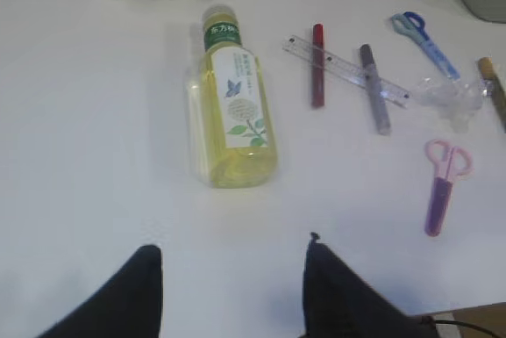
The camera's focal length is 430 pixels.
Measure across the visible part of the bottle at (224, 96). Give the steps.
Actual span ≈ 6.1 cm
Edge pixels: (201, 99), (264, 92)
Span in the image = √((264 − 201)² + (99 − 92)²) = 63 px
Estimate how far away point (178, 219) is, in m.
0.39
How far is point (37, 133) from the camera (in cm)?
41.1
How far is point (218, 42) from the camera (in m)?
0.45
